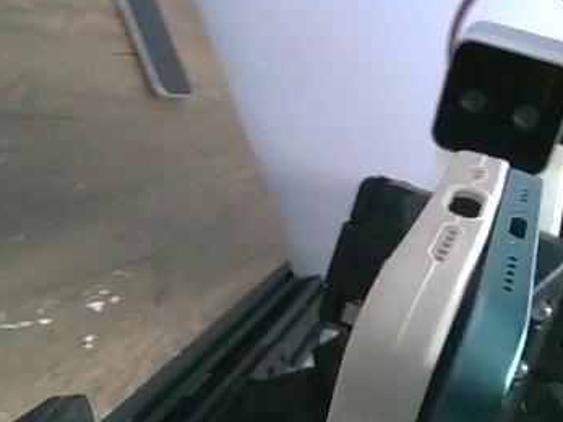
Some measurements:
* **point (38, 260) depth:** 15.5in
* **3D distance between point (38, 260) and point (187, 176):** 9.0in
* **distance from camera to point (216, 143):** 27.3in
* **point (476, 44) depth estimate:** 8.0in
